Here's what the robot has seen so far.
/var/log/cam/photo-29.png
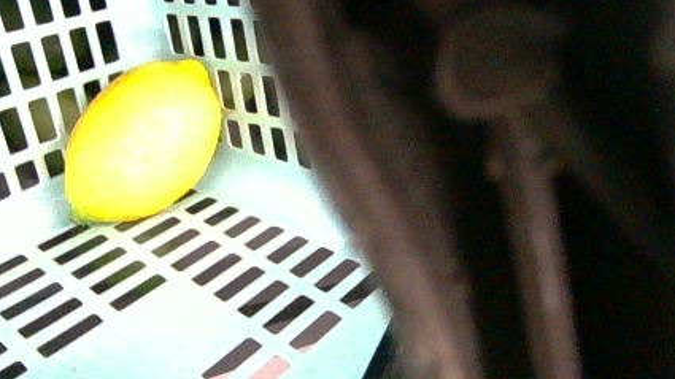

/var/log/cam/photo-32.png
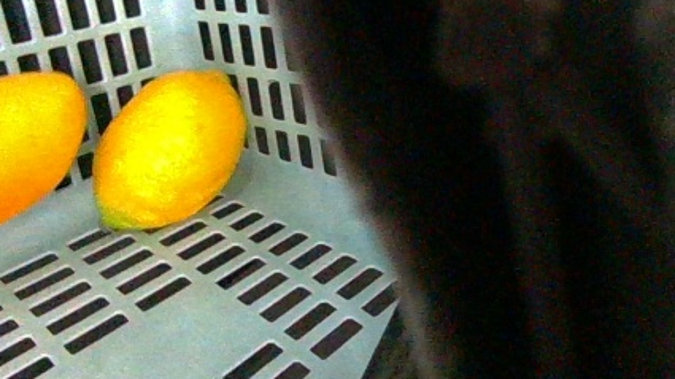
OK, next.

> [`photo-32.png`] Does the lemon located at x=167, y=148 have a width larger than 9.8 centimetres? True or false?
False.
